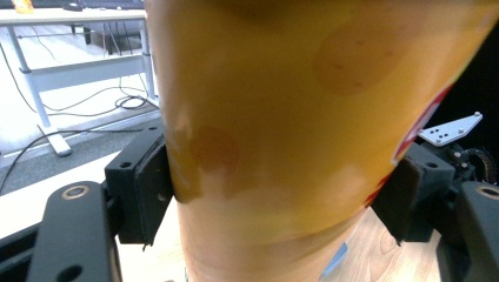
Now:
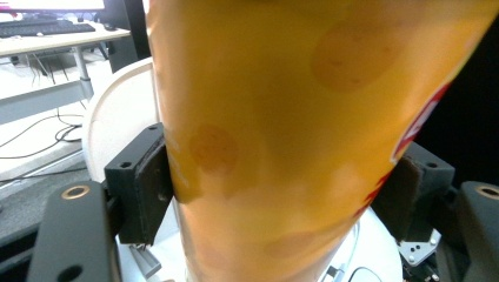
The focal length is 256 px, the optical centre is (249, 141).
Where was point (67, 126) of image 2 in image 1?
[126, 96]
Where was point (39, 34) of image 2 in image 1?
[118, 8]
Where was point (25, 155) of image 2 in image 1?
[91, 115]
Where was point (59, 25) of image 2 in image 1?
[134, 2]
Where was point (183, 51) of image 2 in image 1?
moved
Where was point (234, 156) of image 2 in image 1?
moved
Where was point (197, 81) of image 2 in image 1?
moved
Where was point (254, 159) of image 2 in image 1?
moved
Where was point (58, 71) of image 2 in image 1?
[122, 50]
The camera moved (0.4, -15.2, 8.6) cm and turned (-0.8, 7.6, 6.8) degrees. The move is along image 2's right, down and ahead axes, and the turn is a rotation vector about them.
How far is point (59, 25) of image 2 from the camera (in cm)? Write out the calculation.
In image 1: (134, 2)
Lens distortion: small
Without the rotation = (134, 2) rotated by (0.8, -7.6, -6.8) degrees = (71, 4)
Parallax in y = 4 − 25 = -21 px
Pixels from centre = 4 − 141 = -137 px
Depth = (focal length × move down − pixels from centre × move ahead) ÷ parallax = (256 × (-15.2) − (-137) × 8.6) ÷ (-21) = (-3891.2 − (-1178.2)) ÷ (-21) = -2713 ÷ (-21) = 129.2 cm
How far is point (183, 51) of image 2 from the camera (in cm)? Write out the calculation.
In image 1: it moved, so can't triangulate
Estimated depth ≈ 5.0 cm
